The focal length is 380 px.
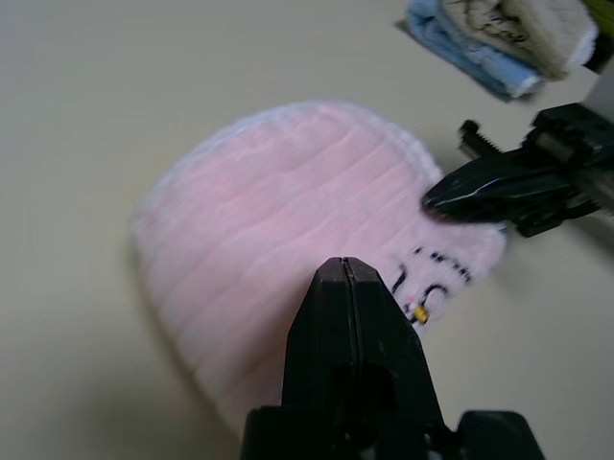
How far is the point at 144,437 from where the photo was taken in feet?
0.447

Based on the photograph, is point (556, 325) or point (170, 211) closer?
point (170, 211)

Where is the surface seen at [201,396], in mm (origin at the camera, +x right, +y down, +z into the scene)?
(-41, 63, 150)

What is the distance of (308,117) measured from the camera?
167mm

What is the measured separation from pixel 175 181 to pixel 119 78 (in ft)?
0.514

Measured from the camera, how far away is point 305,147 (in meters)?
0.160

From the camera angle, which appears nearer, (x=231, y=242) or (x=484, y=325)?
(x=231, y=242)

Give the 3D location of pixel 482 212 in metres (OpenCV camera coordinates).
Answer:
(0.083, -0.012, 0.176)

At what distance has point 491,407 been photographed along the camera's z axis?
0.180 m

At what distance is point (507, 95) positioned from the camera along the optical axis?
1.328 ft

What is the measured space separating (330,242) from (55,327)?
115 millimetres

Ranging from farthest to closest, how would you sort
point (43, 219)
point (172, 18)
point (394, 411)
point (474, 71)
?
point (474, 71)
point (172, 18)
point (43, 219)
point (394, 411)

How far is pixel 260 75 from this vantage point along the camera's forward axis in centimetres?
29.8

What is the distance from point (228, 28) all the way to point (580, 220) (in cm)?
33.5

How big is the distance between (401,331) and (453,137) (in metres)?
0.283

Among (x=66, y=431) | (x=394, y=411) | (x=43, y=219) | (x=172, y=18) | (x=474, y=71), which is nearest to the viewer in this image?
(x=394, y=411)

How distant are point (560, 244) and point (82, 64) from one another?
0.356 meters

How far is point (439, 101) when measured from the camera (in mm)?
355

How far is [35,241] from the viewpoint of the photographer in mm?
170

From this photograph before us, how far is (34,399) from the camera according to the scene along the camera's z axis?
0.135 m

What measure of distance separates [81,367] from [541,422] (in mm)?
208

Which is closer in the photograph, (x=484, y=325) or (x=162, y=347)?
(x=162, y=347)

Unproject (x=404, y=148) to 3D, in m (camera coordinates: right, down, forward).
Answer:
(0.049, -0.044, 0.184)
